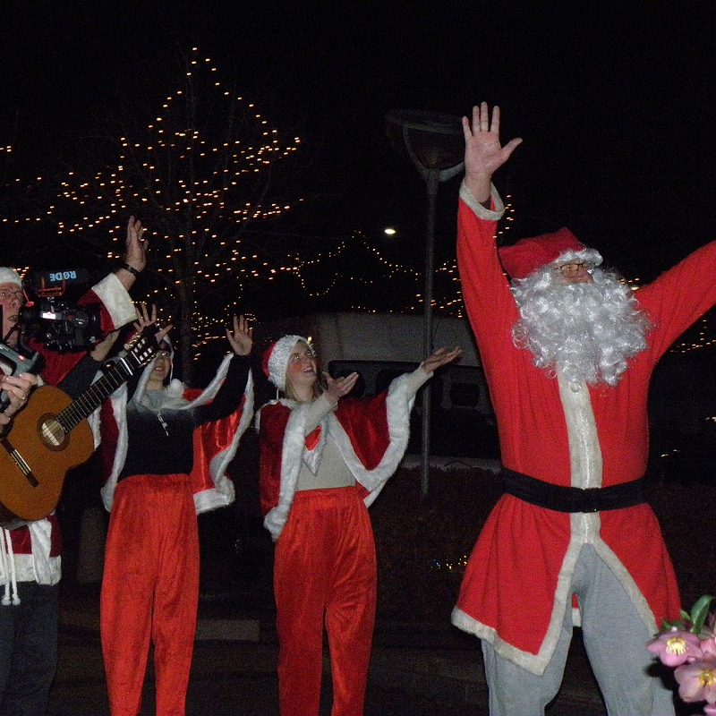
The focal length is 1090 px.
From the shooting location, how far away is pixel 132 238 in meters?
5.43

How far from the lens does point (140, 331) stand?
5797 millimetres

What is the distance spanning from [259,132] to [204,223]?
1442 mm

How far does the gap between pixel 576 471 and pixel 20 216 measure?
1287 cm

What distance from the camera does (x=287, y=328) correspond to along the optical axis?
1088 centimetres

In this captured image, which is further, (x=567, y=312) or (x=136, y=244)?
(x=136, y=244)

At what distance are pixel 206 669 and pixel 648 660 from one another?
15.2 feet

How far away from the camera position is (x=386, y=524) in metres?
8.53

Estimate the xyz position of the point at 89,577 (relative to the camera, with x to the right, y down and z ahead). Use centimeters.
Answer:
(-264, 216, 1068)

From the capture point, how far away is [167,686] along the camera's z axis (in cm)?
588

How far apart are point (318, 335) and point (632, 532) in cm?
647

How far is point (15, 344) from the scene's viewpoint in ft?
15.0

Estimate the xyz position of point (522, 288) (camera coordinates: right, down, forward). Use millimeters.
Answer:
(641, -271, 4242)

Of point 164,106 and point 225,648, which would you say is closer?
point 225,648

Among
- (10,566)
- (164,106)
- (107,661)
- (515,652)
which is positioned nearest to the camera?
(515,652)

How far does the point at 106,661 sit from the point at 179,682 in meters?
0.41

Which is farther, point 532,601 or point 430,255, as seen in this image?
point 430,255

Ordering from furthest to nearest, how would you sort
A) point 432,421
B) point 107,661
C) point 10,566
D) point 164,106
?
point 164,106, point 432,421, point 107,661, point 10,566

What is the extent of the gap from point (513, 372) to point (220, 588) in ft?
22.6

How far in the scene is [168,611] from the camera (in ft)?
19.5

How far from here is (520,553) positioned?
397 centimetres

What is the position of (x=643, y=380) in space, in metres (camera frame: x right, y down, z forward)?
(1.09, 0.09, 4.12)

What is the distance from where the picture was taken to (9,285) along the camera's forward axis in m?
4.84
